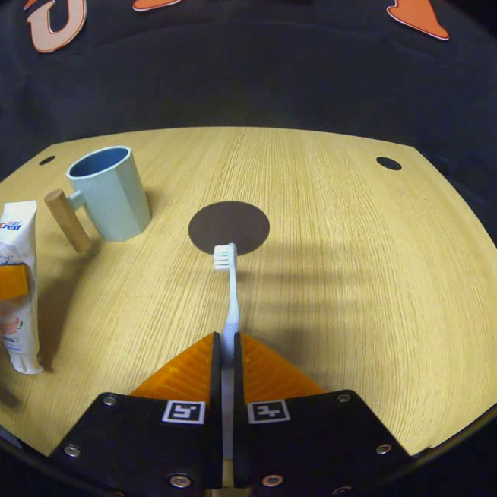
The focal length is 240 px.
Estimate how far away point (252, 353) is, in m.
0.114
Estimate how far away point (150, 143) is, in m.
0.485
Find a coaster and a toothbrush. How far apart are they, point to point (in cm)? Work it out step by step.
Coaster: pixel (229, 227), depth ≈ 26.7 cm
Toothbrush: pixel (232, 315), depth ≈ 15.0 cm
Gap across the image ≈ 6.7 cm
Depth gap = 26.7 − 15.0 = 11.7 cm
Straight-line distance = √(gap across the image² + depth gap²) = √(6.7² + 11.7²) = 13.5 cm
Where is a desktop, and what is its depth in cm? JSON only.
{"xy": [381, 294], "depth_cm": 18.6}
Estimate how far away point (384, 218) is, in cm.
26.0
